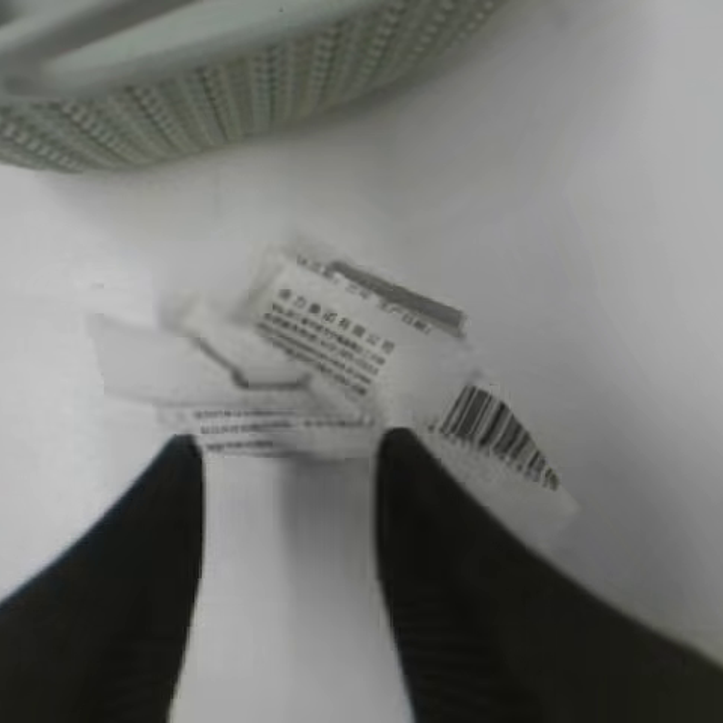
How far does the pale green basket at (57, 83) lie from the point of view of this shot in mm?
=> It's 103 mm away.
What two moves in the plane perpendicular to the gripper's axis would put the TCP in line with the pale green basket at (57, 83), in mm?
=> Shift 32 mm to the left and 62 mm up.
